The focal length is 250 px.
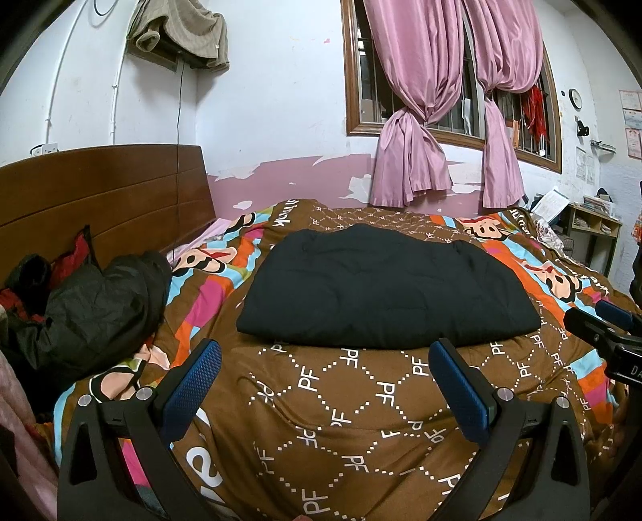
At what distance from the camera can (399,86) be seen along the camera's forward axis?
1.024 metres

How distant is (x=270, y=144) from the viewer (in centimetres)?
126.6

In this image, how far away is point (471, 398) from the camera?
6.4 centimetres

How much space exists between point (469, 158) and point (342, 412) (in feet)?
5.144

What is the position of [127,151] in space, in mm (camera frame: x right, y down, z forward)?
(-730, -441, 622)

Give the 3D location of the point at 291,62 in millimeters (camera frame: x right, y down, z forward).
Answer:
(-179, -1203, 1044)

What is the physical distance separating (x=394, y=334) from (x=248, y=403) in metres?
0.218

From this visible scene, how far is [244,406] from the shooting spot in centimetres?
26.7

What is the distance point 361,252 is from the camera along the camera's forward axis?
415 mm

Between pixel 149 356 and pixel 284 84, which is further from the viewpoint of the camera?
pixel 284 84

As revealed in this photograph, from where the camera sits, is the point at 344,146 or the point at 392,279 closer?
the point at 392,279

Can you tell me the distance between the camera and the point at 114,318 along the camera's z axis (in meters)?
0.291

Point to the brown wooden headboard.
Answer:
[104,192]

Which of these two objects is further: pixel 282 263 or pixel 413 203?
pixel 413 203

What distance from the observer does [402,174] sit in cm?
122.2

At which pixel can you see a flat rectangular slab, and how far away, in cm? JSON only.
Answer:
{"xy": [385, 285], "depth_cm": 35.0}

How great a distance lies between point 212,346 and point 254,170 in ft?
4.658

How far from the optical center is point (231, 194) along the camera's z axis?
4.556ft

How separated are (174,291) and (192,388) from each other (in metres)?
0.589
